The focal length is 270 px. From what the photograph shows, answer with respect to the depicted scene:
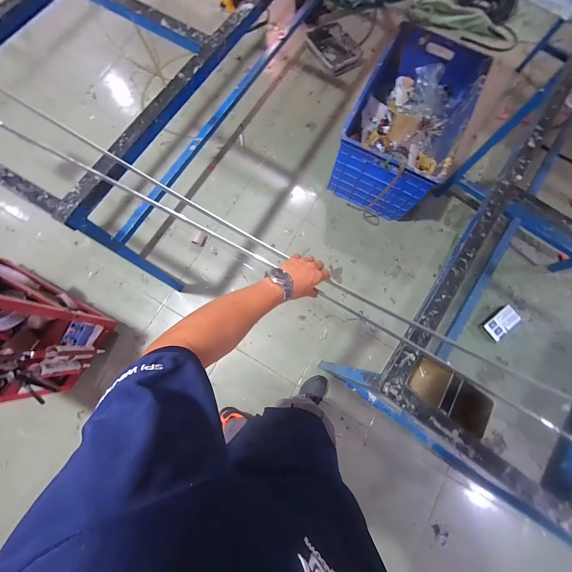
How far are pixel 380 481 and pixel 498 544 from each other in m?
0.630

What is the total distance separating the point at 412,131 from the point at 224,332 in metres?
1.686

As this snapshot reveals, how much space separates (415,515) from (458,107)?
2101mm

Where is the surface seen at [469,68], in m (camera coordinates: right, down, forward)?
(0.943, -1.118, 1.382)

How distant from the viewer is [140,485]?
0.138 meters

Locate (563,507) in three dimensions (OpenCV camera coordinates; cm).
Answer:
(55.8, 44.6, 54.0)

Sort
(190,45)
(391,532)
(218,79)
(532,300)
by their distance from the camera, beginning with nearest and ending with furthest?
1. (190,45)
2. (391,532)
3. (532,300)
4. (218,79)

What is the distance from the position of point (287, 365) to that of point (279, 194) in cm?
98.1

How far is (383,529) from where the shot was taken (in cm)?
121.5

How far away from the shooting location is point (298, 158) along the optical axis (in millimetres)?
1670

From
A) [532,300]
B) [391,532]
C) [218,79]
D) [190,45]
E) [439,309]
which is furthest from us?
[218,79]

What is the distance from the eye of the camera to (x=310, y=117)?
5.722 feet

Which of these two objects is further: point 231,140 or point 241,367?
point 231,140

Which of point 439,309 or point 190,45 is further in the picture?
point 190,45

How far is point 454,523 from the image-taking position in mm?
1267

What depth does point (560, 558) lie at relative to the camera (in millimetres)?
1222

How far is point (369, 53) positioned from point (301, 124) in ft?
2.390

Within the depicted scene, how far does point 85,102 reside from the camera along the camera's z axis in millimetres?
1729

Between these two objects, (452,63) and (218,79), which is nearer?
(452,63)

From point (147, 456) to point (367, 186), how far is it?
1489 mm

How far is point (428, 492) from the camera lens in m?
1.284

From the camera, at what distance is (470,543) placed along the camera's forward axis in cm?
125.7

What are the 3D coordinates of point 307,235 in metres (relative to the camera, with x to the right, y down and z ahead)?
(0.124, -0.287, 1.515)
